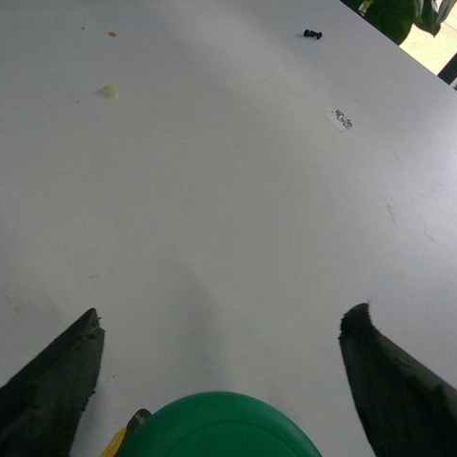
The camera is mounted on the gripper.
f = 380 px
To be level with the small white label at pixel (340, 118), the gripper must still advance 0.193 metres.
The up/down offset of the small white label at pixel (340, 118) from the tool axis, in the gripper frame, is 0.007 metres up.
Relative to my fingers, the small white label at pixel (340, 118) is on my right.
In this image, the depth of the green button at pixel (218, 427) is roughly 0.073 metres.
